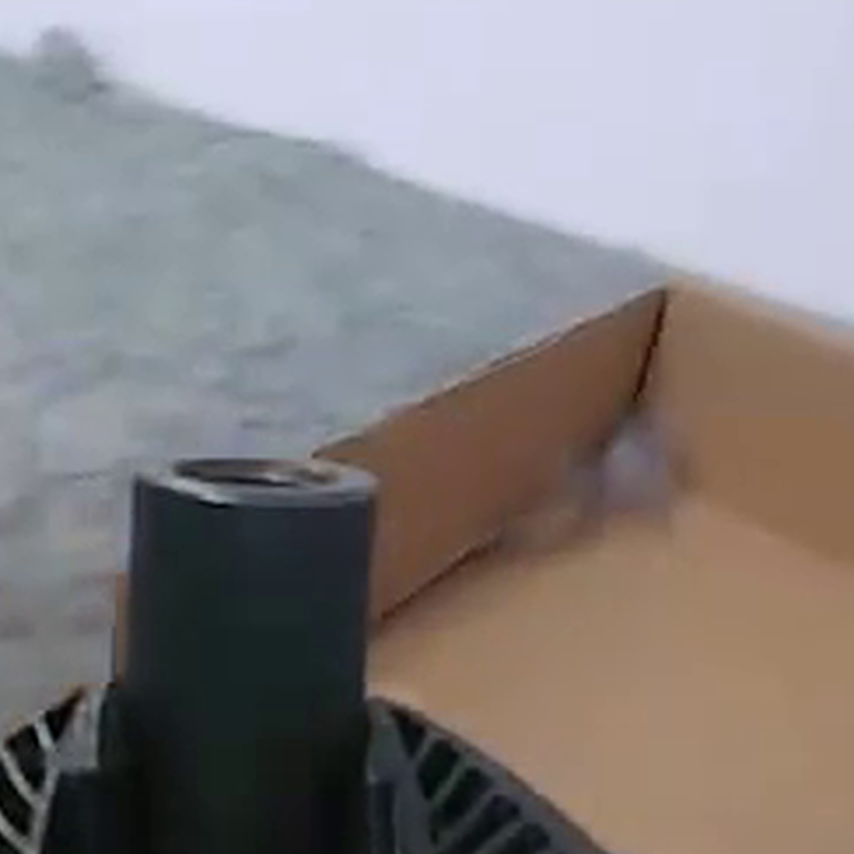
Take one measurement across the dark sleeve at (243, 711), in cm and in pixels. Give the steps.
Physical size ≈ 1.9 cm
Edges: (116, 709), (364, 714)
Size in the image = √((364 - 116)² + (714 - 709)²) = 248 px
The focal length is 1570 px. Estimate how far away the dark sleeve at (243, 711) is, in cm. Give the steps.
Depth = focal length × physical size / size in the image = 1570 × 1.9 / 248 = 12.0 cm
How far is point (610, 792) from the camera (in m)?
0.238
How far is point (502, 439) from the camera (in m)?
0.279
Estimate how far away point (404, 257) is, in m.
0.431
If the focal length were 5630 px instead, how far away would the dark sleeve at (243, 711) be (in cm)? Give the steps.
Depth = focal length × physical size / size in the image = 5630 × 1.9 / 248 = 43.1 cm
